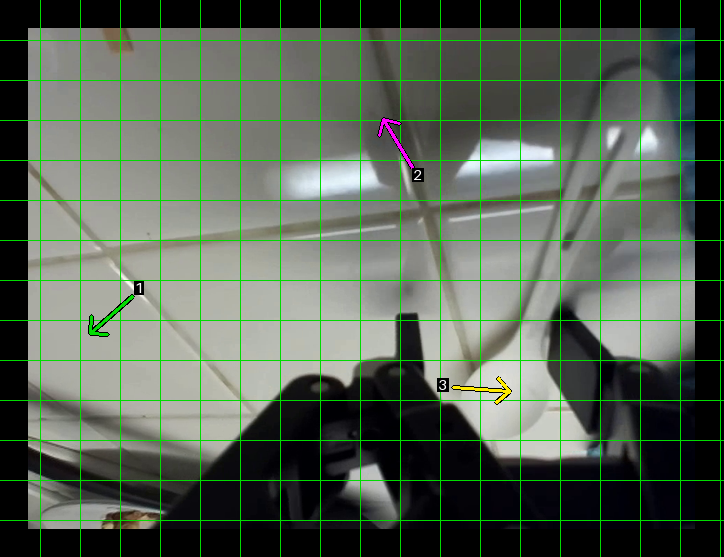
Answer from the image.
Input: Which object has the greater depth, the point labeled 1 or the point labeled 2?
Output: The point labeled 1 is deeper.
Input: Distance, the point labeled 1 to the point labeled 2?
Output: About 0.165 m apart.
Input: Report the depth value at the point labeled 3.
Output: Roughly 0.199 m.
